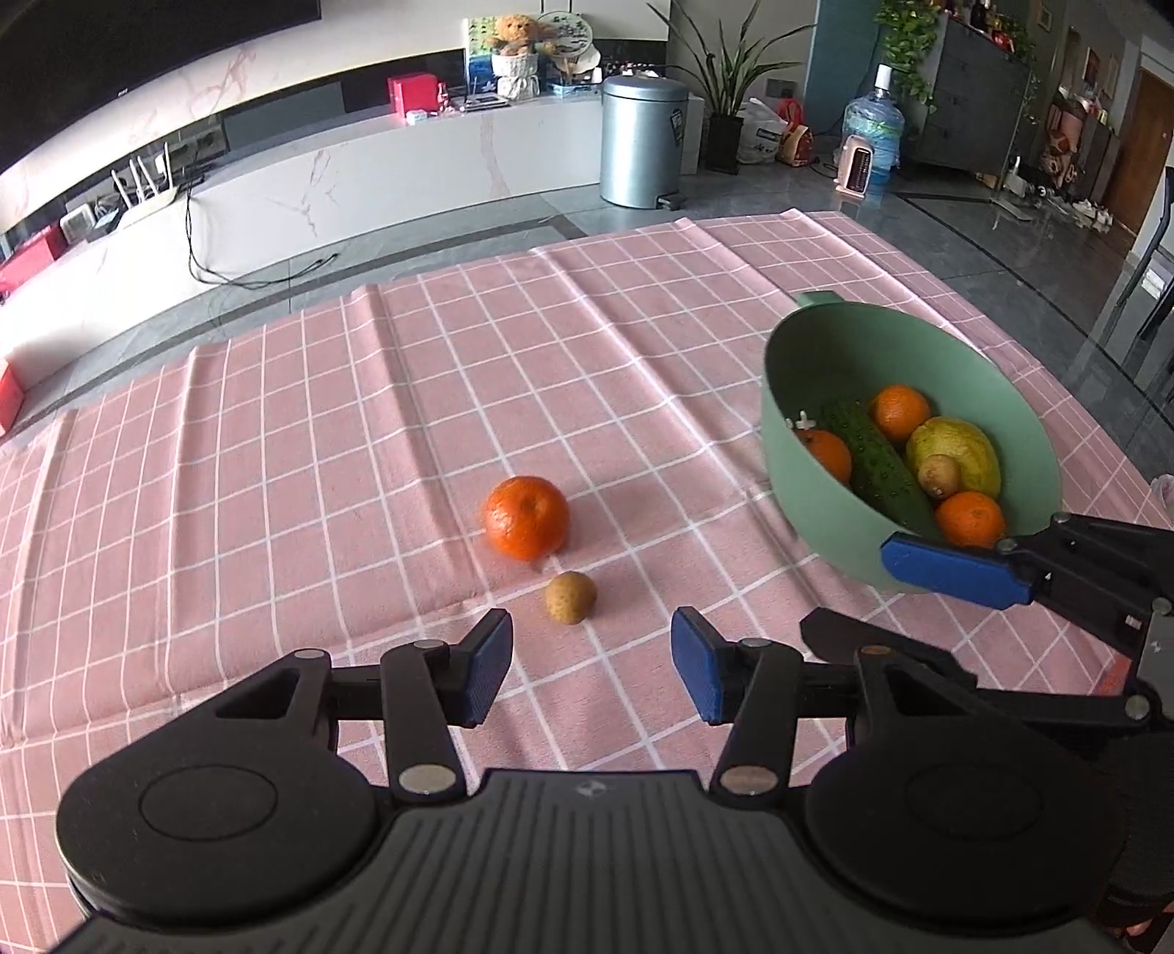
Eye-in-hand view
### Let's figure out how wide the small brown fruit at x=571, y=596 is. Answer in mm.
25

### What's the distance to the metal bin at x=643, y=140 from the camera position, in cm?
130.9

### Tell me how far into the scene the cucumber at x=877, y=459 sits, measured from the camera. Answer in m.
0.278

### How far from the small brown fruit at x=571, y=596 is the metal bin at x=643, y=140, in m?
1.489

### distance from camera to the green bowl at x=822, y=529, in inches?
9.7

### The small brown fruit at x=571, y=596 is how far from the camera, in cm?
24.9

